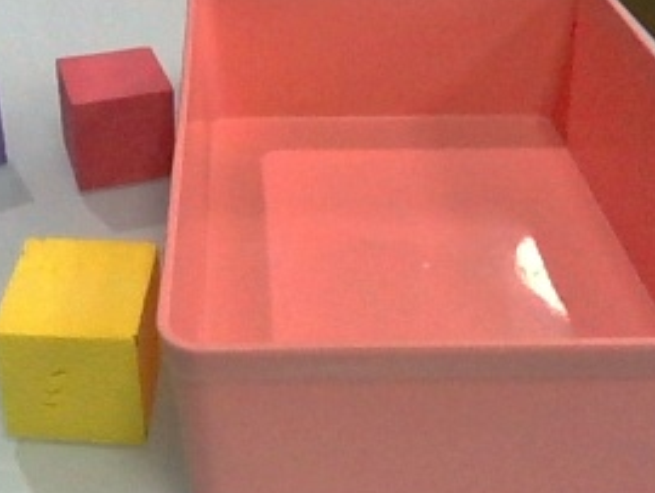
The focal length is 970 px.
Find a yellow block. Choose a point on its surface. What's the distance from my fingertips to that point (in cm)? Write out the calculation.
Where the fingertips would meet: pixel (279, 323), depth ≈ 10.0 cm
Yellow block: pixel (73, 336), depth ≈ 37.8 cm
Forward = object depth - fingertip depth = 37.8 - 10.0 = 27.8 cm
Right of the fingertips ≈ -5.9 cm
Down from the fingertips ≈ 6.7 cm
Total distance = √(forward² + right² + down²) = √(27.8² + (-5.9)² + 6.7²) = 29.2 cm
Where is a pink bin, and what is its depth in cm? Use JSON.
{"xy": [471, 219], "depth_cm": 54.2}
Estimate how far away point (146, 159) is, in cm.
57.0
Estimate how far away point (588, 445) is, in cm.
33.9
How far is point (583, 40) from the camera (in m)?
0.584
